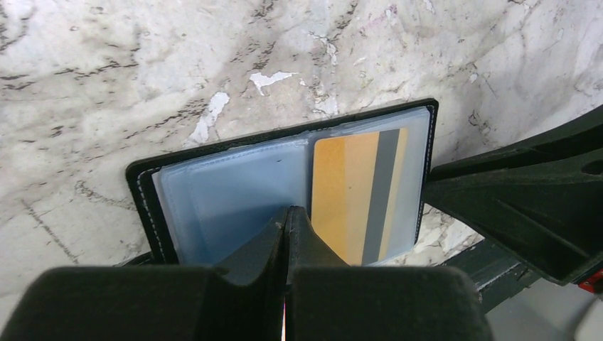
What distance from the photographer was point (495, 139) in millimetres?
220

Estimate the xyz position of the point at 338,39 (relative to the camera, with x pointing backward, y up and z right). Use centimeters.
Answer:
(-13.3, 5.9, 1.5)

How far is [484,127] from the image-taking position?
0.682 ft

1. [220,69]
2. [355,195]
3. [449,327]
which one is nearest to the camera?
[449,327]

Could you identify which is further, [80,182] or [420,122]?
[420,122]

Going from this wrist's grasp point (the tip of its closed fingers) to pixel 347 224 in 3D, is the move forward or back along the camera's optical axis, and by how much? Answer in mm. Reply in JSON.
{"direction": "forward", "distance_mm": 21}

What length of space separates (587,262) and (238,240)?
0.534ft

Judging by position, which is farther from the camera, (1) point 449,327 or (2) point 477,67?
(2) point 477,67

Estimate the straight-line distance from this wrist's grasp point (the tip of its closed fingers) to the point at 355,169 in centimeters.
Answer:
4.1

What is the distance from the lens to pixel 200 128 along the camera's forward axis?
0.121m

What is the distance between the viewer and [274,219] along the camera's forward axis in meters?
0.121

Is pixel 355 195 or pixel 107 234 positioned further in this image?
pixel 355 195

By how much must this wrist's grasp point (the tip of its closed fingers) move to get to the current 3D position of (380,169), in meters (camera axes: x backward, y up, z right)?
(-0.018, 0.021, 0.048)

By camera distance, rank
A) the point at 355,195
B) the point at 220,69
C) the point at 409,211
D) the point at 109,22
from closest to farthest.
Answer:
the point at 109,22 < the point at 220,69 < the point at 355,195 < the point at 409,211

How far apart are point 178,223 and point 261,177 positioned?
0.130ft

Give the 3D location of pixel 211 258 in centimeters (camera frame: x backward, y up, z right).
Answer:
(-14.0, -3.8, -4.2)

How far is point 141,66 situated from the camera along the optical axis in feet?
0.341

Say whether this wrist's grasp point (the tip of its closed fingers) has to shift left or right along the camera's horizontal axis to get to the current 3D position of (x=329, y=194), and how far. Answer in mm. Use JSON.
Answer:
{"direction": "right", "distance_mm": 20}

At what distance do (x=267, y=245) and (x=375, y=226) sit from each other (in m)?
0.103

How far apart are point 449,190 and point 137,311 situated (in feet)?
0.572

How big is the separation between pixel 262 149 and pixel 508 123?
0.188 meters

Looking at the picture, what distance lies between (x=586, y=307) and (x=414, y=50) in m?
0.688

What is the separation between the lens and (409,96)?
0.542ft

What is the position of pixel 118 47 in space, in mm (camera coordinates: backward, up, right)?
(-99, 41, -60)

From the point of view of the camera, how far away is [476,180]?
164 mm

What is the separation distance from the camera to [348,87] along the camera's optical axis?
14.5 cm

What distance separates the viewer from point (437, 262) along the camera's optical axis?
0.828 ft
